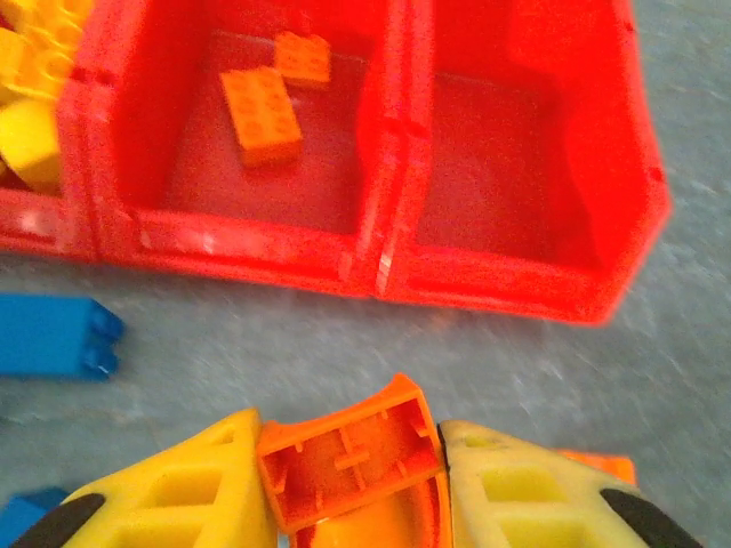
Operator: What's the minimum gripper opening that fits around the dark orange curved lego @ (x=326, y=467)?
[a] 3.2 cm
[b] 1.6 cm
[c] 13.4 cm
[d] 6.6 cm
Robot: b
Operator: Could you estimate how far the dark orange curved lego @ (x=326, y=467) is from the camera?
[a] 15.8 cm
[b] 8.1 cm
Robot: b
